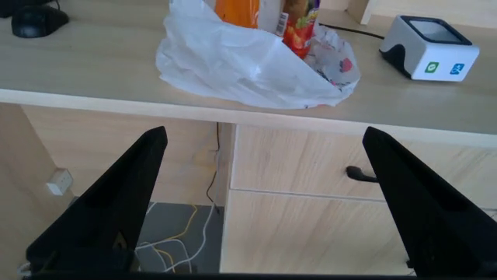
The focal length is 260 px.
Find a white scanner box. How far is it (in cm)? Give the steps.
Position in the image: (426, 47)
Edge pixels: (390, 27), (467, 74)
Size in the image = sqrt((467 - 390)^2 + (74 - 27)^2) = 90 px
Real size: about 14.2 cm
Distance = focal length * real size / size in the image = 260 * 14.2 / 90 = 41.0 cm
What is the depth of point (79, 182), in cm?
111.8
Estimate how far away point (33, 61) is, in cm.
33.7
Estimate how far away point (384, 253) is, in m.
0.552
